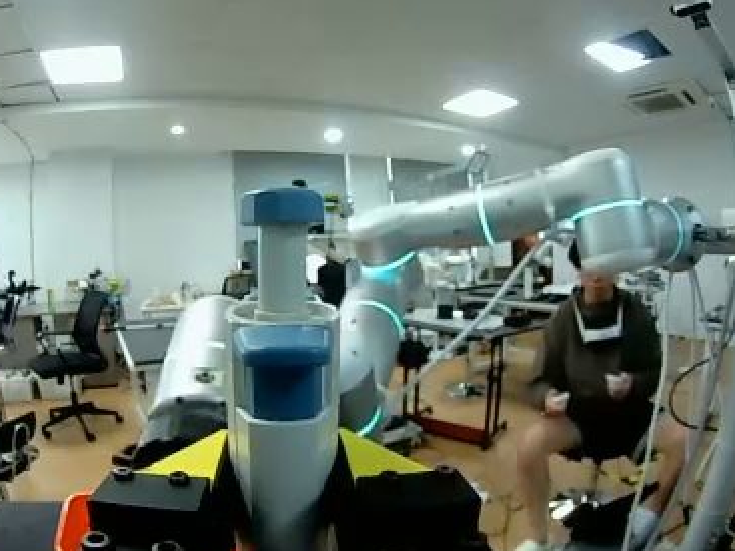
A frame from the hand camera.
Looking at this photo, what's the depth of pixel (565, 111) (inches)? 171.0in
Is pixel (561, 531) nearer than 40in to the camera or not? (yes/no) no
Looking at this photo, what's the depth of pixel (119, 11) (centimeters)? 180.2cm
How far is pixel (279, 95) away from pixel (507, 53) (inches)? 83.2in
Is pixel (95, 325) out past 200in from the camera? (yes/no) no
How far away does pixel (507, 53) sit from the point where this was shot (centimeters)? 295.1cm
